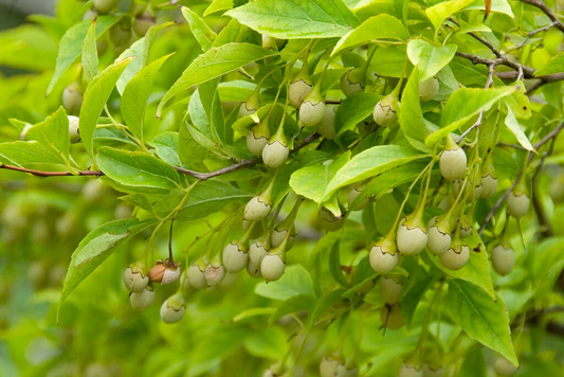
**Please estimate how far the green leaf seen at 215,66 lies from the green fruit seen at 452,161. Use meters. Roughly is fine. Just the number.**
0.09

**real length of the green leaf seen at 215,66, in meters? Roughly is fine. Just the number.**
0.05

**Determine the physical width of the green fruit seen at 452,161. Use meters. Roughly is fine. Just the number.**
0.01

